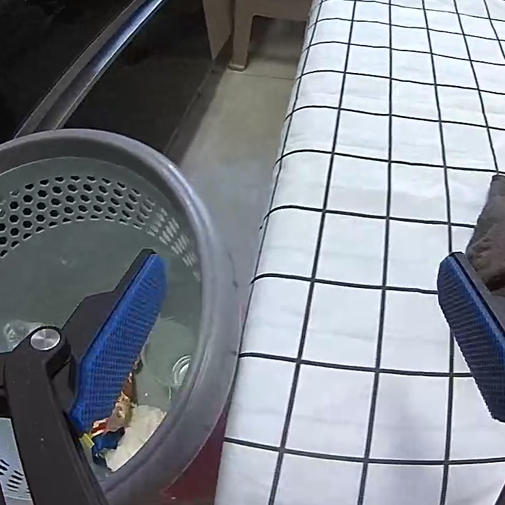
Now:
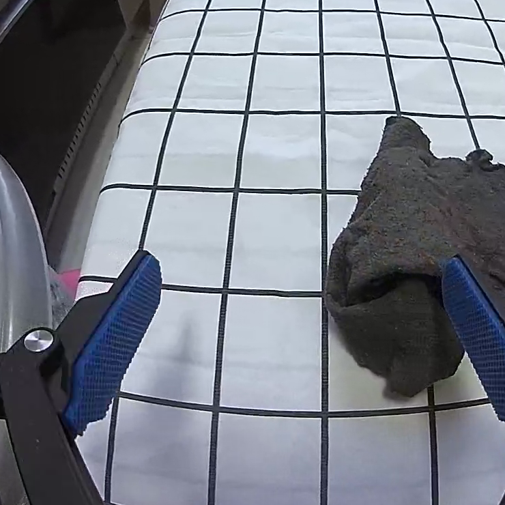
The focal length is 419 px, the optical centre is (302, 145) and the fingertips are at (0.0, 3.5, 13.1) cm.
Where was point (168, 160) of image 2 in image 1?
[333, 191]
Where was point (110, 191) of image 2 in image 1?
[284, 210]
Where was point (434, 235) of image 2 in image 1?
out of view
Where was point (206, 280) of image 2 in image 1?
[369, 279]
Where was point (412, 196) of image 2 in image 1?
out of view
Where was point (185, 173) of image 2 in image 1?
[347, 202]
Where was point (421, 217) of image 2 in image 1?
out of view
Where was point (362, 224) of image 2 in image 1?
[482, 244]
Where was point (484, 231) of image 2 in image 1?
out of view
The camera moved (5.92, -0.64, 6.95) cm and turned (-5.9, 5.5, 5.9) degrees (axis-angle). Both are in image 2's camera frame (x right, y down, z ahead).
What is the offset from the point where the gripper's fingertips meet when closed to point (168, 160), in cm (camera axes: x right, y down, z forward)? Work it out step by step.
Same point in image 1: (333, 191)
Lens distortion: small
Corrected for the turn = (333, 191) rotated by (5.9, -5.5, -5.9) degrees = (295, 146)
Parallax in x = 295 − 168 = 127 px
Pixels from centre = 295 − 302 = -7 px
Depth = (focal length × move right − pixels from centre × move ahead) ÷ parallax = (419 × 5.92 − (-7) × 6.95) ÷ 127 = (2480.48 − (-48.65)) ÷ 127 = 2529.13 ÷ 127 = 19.9 cm
Right of the camera ≈ -6.6 cm
Down from the camera ≈ 0.8 cm
Offset = (right, down, depth) − fingertips = (-6.6, 0.8, 19.9) − (0.0, 3.5, 13.1) = (-6.6, -2.7, 6.8) cm
Would the fingertips close on that exact spot? no
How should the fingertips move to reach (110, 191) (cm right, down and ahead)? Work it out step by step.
Same point in image 1: (284, 210)
Lens distortion: too large to triangulate
Depth ≈ 18.2 cm
Right of the camera ≈ -9.1 cm
Down from the camera ≈ 2.2 cm
Offset = (right, down, depth) − fingertips = (-9.1, 2.2, 18.2) − (0.0, 3.5, 13.1) = (-9.1, -1.3, 5.1) cm
Would the fingertips close on that exact spot? no
